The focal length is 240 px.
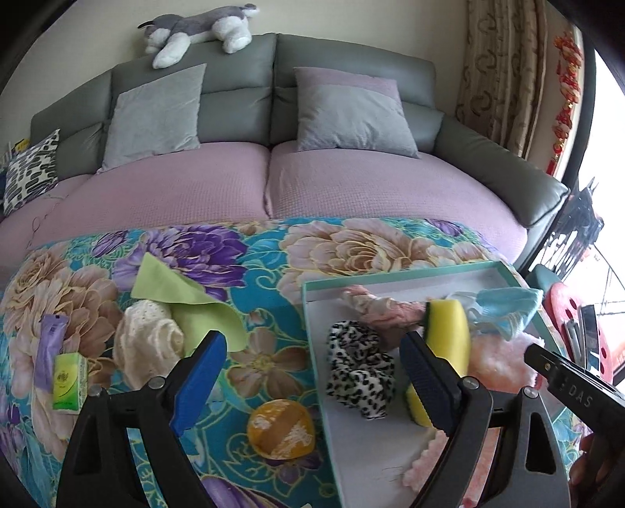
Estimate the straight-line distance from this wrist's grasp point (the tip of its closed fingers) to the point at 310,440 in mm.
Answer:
92

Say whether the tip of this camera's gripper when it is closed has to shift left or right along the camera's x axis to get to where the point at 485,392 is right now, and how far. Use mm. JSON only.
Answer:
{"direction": "right", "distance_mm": 60}

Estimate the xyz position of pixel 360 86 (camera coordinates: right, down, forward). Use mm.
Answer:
(168, -620, 633)

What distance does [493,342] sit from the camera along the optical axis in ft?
0.574

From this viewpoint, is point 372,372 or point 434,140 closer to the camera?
point 372,372

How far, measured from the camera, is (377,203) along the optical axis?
447 mm

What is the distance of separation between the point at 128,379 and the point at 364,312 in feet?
0.677

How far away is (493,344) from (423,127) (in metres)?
1.007

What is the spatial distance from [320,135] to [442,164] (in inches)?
18.28

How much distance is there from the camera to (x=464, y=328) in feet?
0.532

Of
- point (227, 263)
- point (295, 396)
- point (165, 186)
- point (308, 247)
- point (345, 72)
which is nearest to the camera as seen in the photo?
point (295, 396)

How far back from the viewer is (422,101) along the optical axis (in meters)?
0.832

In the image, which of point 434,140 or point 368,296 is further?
point 434,140

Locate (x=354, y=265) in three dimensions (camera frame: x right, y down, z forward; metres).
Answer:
(0.055, -0.004, 0.300)

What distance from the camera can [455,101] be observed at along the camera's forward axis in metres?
1.059

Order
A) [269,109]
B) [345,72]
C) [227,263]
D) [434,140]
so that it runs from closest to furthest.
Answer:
[227,263] < [345,72] < [269,109] < [434,140]

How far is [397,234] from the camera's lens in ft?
1.186

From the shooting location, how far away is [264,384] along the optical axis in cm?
18.8

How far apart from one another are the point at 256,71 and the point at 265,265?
0.899 meters

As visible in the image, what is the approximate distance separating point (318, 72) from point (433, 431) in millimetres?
957

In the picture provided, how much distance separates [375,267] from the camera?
30.1 centimetres

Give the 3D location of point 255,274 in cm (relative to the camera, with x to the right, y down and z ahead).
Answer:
(-6.6, 0.6, 27.8)

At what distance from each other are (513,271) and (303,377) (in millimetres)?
391

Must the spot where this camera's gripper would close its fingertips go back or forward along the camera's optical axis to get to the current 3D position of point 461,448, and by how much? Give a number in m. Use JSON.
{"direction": "back", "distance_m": 0.090}

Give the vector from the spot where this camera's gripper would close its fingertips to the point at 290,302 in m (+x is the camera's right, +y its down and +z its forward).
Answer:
(-0.022, 0.001, 0.125)

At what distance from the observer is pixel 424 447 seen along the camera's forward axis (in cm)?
14.3

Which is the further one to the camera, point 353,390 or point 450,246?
point 450,246
